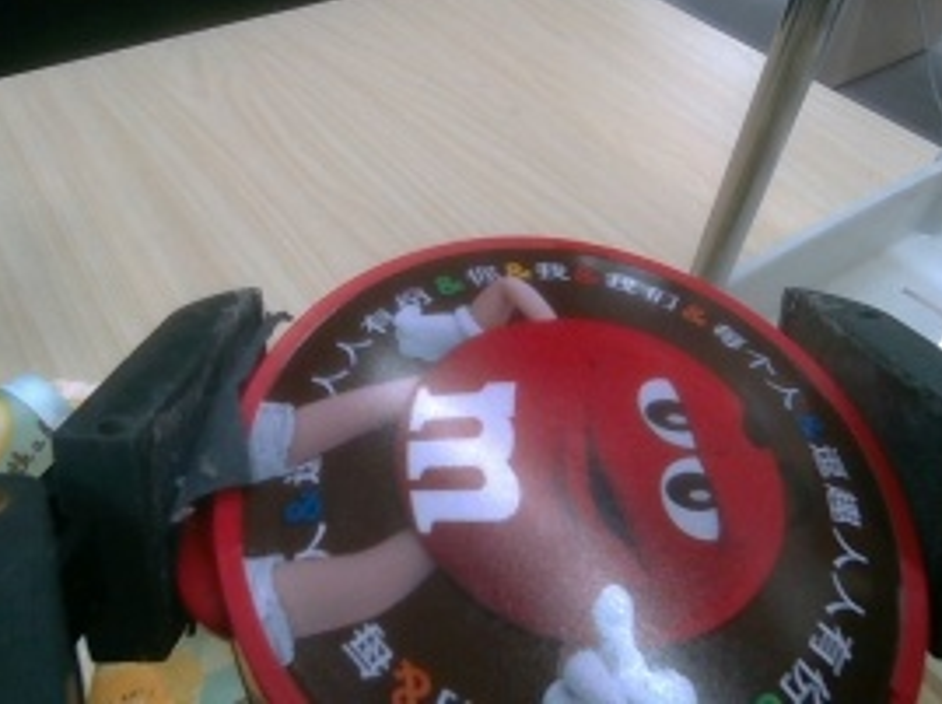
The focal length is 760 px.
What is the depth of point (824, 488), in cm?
7.6
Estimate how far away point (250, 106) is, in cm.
44.2
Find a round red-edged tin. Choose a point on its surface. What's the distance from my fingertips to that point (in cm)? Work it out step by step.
Where the fingertips would meet: pixel (510, 328), depth ≈ 11.2 cm
Round red-edged tin: pixel (607, 446), depth ≈ 7.7 cm
Forward = object depth - fingertip depth = 7.7 - 11.2 = -3.5 cm
Right of the fingertips ≈ 0.7 cm
Down from the fingertips ≈ 1.0 cm
Total distance = √(forward² + right² + down²) = √((-3.5)² + 0.7² + 1.0²) = 3.7 cm
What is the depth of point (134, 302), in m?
0.329
